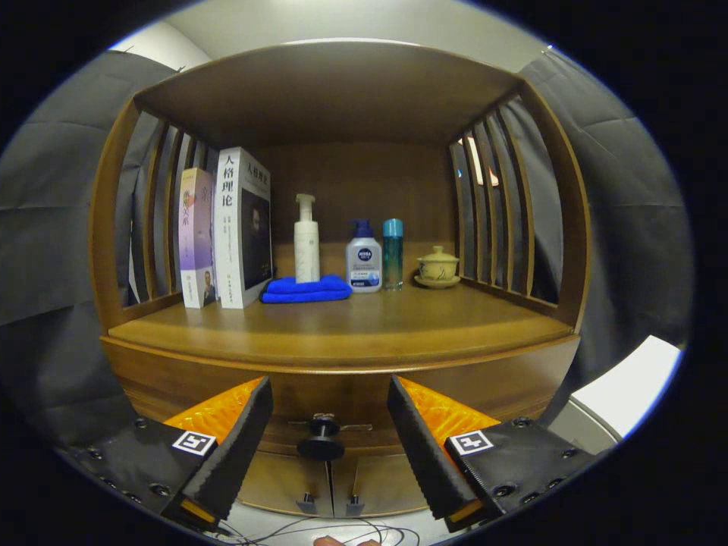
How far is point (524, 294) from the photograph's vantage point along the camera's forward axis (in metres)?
0.31

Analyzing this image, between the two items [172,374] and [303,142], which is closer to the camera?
[172,374]

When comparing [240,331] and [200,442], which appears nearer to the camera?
[200,442]

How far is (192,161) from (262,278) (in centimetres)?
29.5

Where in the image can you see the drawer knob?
[321,440]

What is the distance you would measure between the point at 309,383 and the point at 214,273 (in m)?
0.28

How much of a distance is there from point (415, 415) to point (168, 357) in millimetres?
211

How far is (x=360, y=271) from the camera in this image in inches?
16.26

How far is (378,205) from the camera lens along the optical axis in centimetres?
51.7

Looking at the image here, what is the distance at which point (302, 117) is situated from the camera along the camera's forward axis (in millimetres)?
358

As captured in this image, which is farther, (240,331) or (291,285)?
(291,285)

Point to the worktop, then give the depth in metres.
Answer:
[337, 330], 0.245 metres

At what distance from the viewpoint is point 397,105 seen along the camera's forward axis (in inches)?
12.99

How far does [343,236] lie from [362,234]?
0.377ft

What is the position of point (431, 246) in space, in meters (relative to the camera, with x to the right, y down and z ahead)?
(0.151, -0.068, 0.533)

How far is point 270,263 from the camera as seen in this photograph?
444 millimetres

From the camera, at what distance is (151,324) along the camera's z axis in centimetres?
20.9

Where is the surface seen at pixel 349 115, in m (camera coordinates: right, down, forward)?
(-0.015, -0.330, 0.367)

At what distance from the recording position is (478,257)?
0.44 metres
